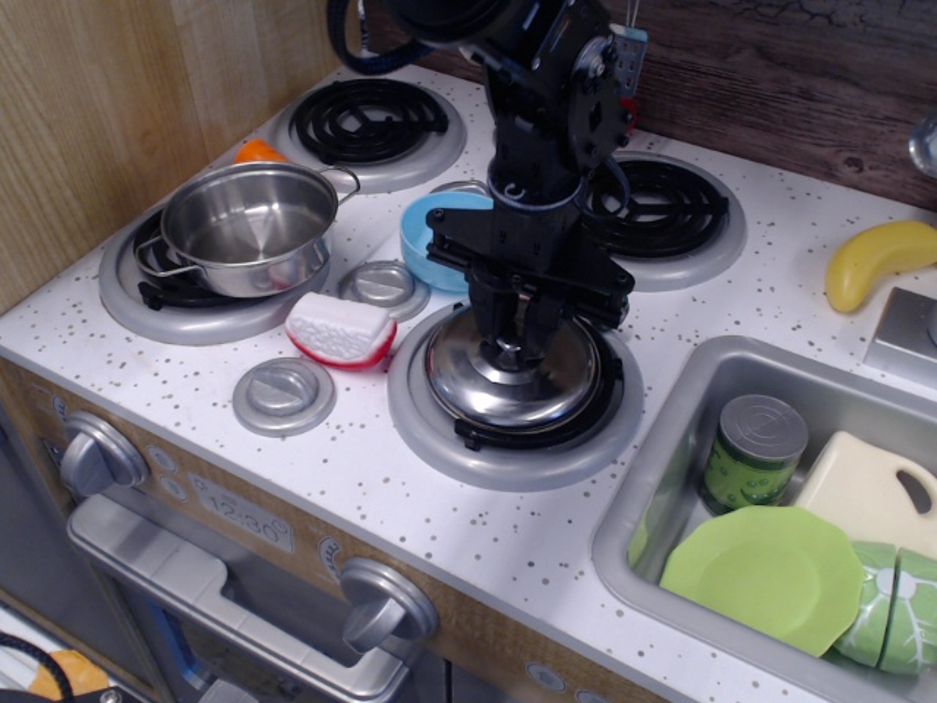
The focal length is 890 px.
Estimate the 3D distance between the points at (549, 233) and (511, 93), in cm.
6.1
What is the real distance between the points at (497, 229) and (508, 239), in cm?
0.7
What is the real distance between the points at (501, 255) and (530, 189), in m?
0.047
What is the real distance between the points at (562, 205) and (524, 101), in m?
0.045
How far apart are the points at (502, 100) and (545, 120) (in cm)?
2.5
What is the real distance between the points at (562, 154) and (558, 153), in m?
0.004
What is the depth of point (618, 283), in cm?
40.0
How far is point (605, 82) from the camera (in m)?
0.326
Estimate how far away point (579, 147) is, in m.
0.340
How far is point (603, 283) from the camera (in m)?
0.400
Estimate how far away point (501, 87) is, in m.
0.352
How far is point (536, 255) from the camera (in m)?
0.396
